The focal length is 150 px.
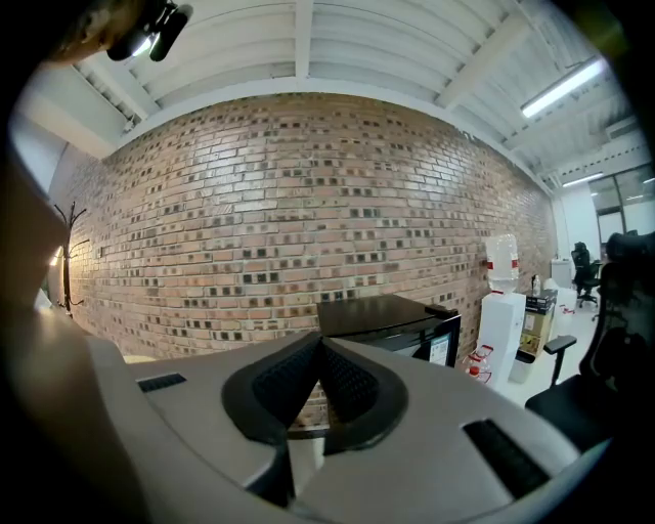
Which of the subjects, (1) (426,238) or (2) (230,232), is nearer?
(2) (230,232)

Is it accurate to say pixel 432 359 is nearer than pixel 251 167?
Yes

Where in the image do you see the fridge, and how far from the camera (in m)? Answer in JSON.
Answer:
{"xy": [384, 312], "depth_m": 0.467}

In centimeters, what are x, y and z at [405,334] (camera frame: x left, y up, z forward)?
(-18.7, -18.1, 31.0)

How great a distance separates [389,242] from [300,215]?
499 millimetres

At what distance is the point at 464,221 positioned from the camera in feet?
2.950

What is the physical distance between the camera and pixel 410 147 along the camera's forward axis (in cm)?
87.5

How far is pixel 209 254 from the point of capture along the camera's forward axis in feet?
2.284

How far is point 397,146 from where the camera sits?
0.861 metres

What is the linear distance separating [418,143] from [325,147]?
71.5 cm

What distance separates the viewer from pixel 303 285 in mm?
747

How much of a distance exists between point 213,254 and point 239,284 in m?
0.213

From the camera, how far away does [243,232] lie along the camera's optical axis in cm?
72.4

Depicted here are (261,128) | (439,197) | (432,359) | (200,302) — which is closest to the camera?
(432,359)

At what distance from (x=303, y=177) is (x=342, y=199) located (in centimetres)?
24.0

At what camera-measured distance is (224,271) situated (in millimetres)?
703

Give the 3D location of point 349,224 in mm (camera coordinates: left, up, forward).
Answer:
(-130, 162, 789)

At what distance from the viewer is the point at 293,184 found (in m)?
0.766
